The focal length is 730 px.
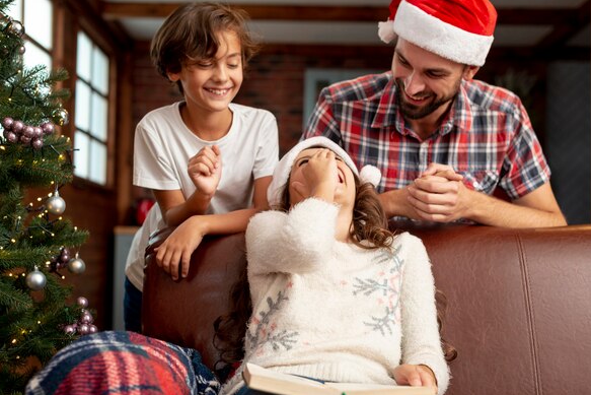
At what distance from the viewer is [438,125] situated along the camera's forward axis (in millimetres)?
2263

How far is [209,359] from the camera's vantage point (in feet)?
5.43

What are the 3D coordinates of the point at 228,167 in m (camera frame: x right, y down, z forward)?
(-0.18, -0.08, 2.00)

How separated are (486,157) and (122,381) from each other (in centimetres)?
145

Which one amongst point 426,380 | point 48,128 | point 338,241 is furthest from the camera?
point 48,128

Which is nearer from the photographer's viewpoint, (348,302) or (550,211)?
(348,302)

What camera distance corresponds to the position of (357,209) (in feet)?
5.67

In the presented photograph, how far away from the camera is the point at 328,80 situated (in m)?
6.79

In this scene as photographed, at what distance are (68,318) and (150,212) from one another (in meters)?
0.40

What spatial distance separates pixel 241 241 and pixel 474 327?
580mm

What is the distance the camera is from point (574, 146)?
267 inches

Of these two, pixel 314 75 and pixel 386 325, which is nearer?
pixel 386 325

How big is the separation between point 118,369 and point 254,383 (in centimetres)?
24

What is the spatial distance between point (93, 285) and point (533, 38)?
172 inches

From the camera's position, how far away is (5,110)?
1807 millimetres

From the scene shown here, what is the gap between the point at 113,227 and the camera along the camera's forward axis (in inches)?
243

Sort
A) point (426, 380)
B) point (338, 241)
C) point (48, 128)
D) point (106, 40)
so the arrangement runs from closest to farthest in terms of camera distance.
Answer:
point (426, 380)
point (338, 241)
point (48, 128)
point (106, 40)

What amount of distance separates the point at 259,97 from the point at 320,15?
125cm

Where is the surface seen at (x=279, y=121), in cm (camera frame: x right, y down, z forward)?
(-15, -70, 670)

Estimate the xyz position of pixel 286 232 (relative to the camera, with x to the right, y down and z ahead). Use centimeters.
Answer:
(-2, 7, 145)

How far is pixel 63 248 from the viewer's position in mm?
2043

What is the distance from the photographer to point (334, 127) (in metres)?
2.32

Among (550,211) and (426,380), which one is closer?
(426,380)
